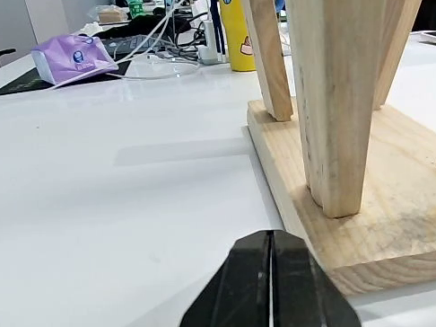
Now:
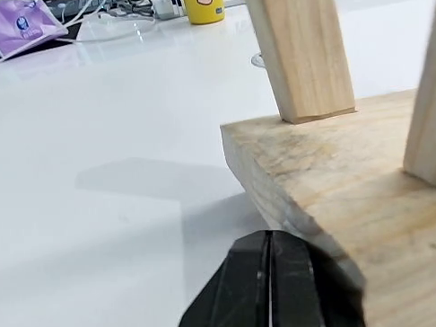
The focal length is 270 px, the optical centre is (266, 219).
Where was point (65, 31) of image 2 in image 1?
[116, 67]
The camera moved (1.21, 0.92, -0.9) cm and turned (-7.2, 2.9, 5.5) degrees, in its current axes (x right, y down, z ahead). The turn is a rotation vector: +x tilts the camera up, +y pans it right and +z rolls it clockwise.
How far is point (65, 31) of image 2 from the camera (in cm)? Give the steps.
Match in image 1: (116, 67)
Lens distortion: small
With the camera's turn undone = (116, 67) rotated by (7.2, -2.9, -5.5) degrees = (67, 31)
Parallax in x = 67 - 65 = 2 px, too small to triangulate
Depth ≈ 51.5 cm
